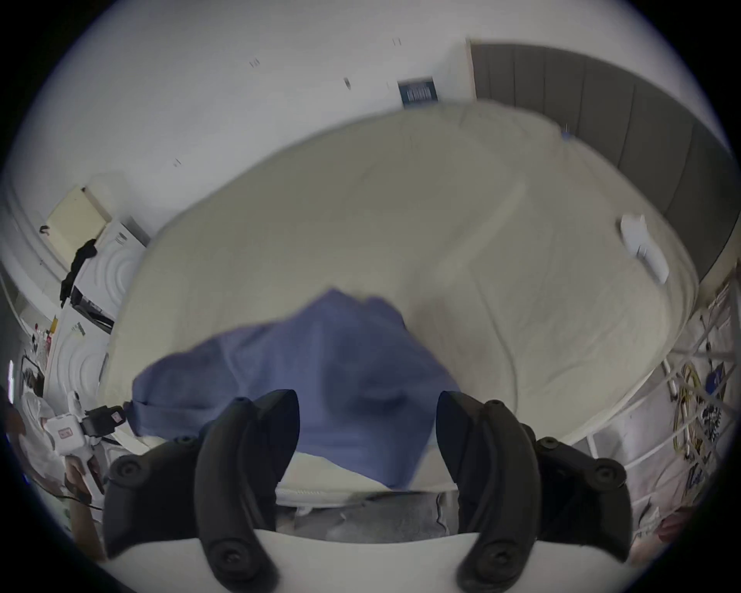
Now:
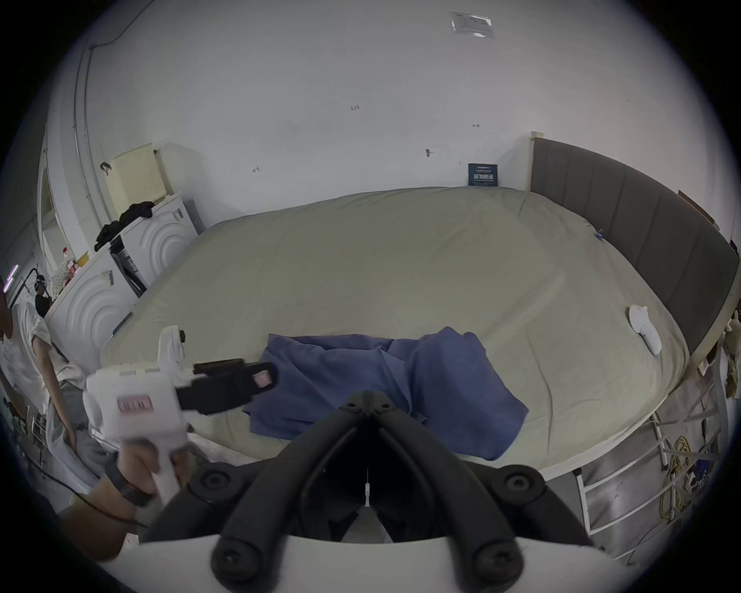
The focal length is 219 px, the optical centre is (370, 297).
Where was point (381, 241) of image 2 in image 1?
[292, 195]
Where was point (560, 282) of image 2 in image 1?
[521, 193]
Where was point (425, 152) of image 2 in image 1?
[344, 83]
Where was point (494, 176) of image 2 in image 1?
[431, 90]
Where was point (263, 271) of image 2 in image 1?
[187, 271]
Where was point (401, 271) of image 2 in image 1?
[307, 226]
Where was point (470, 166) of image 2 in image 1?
[401, 85]
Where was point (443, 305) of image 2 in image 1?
[352, 257]
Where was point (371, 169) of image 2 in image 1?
[289, 119]
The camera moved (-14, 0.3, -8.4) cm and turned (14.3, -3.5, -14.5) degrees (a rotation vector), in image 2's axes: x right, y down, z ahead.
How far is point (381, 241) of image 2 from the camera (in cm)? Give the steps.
Match in image 1: (292, 195)
Lens distortion: too large to triangulate
Estimated depth ≈ 61.8 cm
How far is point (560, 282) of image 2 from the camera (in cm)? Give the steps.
Match in image 1: (521, 193)
Lens distortion: too large to triangulate
Estimated depth ≈ 38.1 cm
